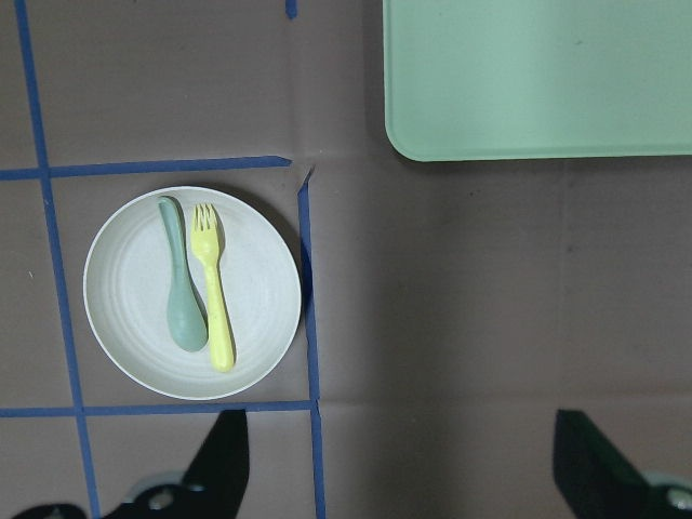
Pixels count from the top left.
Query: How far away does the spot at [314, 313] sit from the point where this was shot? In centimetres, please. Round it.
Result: approximately 49 centimetres
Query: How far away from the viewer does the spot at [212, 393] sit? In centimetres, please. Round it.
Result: approximately 50 centimetres
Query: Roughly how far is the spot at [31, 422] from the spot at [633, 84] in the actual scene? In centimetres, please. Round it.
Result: approximately 66 centimetres
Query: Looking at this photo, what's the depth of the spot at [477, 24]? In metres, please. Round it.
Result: approximately 0.43 metres
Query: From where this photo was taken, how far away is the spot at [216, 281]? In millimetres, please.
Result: approximately 474 millimetres
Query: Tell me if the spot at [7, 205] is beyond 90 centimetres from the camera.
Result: no
